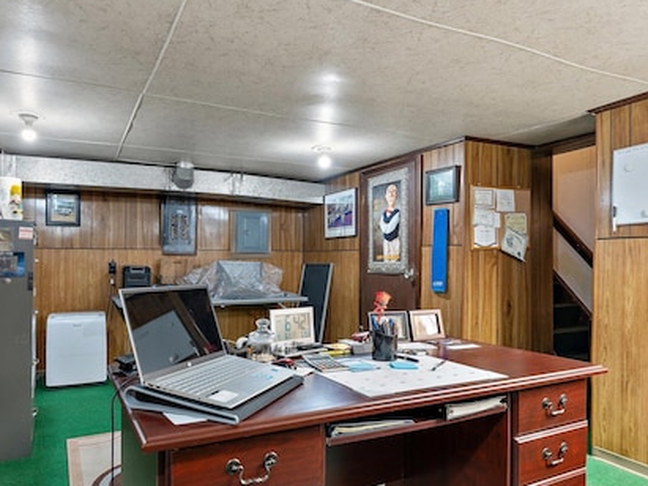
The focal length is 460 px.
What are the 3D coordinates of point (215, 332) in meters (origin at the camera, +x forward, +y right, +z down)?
(1.64, -0.40, 0.33)

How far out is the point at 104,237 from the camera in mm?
5018

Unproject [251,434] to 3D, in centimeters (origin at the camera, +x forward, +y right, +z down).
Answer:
(115, -19, 50)

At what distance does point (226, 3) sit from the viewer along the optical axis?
1.87 meters

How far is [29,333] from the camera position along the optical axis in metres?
2.84

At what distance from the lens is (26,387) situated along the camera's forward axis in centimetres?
280

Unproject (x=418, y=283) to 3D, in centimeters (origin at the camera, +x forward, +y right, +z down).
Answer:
(421, 85, 38)

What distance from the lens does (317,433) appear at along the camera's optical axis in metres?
1.26

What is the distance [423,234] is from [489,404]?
2729 mm

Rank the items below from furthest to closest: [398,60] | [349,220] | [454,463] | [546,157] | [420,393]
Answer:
1. [349,220]
2. [546,157]
3. [398,60]
4. [454,463]
5. [420,393]

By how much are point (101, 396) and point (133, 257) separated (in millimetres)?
1667

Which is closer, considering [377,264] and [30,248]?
[30,248]

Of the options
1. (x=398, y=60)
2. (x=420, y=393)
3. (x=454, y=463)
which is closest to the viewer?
(x=420, y=393)

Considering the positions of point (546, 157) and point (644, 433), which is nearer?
point (644, 433)

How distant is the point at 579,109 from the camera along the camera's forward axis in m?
3.18

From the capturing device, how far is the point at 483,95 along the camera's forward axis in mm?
2921

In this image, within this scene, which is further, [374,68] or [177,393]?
[374,68]

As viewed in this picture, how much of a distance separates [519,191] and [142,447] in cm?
385

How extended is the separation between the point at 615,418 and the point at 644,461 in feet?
0.87

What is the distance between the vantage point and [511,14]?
197cm

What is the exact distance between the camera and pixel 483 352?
2114 mm

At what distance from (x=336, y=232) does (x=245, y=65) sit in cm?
315

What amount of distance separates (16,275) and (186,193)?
2417mm
